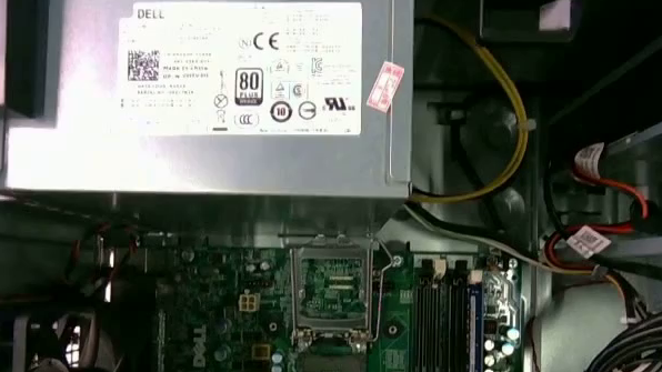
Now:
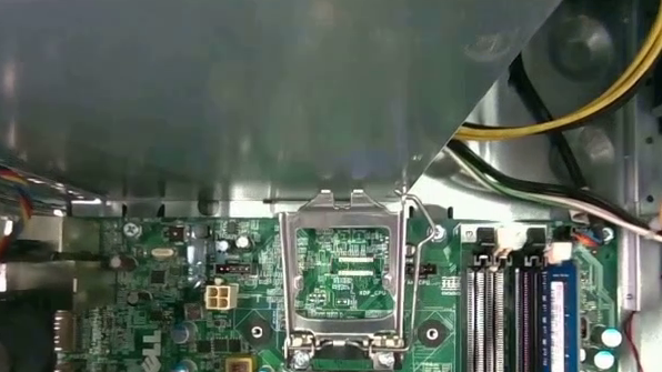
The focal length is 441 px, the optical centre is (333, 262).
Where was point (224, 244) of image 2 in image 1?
[252, 267]
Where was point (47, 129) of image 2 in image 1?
[168, 214]
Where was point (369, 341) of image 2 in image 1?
[349, 334]
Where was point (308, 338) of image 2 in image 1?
[307, 331]
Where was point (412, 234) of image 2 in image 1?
[379, 262]
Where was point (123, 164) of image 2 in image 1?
[196, 222]
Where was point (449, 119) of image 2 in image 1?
[383, 216]
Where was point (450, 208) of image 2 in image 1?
[408, 242]
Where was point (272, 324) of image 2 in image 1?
[283, 322]
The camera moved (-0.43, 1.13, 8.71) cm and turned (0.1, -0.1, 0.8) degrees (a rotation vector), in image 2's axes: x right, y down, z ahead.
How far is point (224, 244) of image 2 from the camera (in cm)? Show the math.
Same point in image 1: (252, 267)
Lens distortion: small
With the camera's turn undone = (252, 267) rotated by (-0.1, 0.1, -0.8) degrees = (253, 269)
Disparity in x = 253 - 224 = 29 px
Pixels from centre = 253 - 333 = -80 px
Depth = (focal length * move right - pixels from centre * move ahead) / disparity = (441 * (-0.43) - (-80) * 8.71) / 29 = (-189.63 - (-696.8)) / 29 = 507.17 / 29 = 17.5 cm
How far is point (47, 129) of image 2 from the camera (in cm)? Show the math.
Same point in image 1: (168, 214)
Lens distortion: small
With the camera's turn undone = (168, 214) rotated by (-0.1, 0.1, -0.8) degrees = (168, 217)
Disparity in x = 168 - 47 = 121 px
Pixels from centre = 168 - 333 = -165 px
Depth = (focal length * move right - pixels from centre * move ahead) / disparity = (441 * (-0.43) - (-165) * 8.71) / 121 = (-189.63 - (-1437.15)) / 121 = 1247.52 / 121 = 10.3 cm
